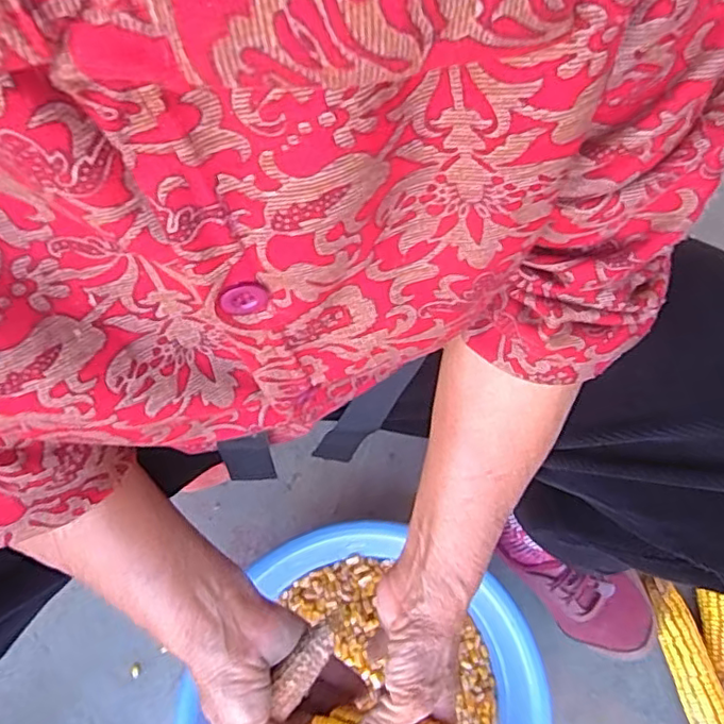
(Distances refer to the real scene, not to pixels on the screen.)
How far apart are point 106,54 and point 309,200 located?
0.214 ft

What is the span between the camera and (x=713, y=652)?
60.9 centimetres

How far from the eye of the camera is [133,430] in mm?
253

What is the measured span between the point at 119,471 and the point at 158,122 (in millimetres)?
246

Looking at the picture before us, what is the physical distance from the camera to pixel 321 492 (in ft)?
2.339

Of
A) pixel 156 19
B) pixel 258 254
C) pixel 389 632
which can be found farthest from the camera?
pixel 389 632

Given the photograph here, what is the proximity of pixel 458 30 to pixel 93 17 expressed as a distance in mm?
68

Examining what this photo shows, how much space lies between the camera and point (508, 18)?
0.407 ft

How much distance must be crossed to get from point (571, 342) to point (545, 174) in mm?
117

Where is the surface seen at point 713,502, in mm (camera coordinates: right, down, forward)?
(165, 66, 281)

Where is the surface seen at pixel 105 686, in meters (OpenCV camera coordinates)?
(-0.253, 0.323, 0.652)

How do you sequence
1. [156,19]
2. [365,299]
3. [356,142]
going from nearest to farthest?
[156,19]
[356,142]
[365,299]

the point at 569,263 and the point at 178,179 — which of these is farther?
the point at 569,263

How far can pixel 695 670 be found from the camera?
597mm

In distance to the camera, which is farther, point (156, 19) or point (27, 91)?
point (27, 91)

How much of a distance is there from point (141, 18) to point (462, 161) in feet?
0.313

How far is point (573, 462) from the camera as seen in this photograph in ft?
1.121

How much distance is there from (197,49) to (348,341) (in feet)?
0.459

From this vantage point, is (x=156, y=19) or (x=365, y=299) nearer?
(x=156, y=19)

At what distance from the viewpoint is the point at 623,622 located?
23.56 inches

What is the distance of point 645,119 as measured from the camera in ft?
0.619

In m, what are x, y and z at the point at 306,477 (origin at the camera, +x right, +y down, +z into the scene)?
(-0.060, 0.131, 0.719)

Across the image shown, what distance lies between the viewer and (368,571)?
61.8cm
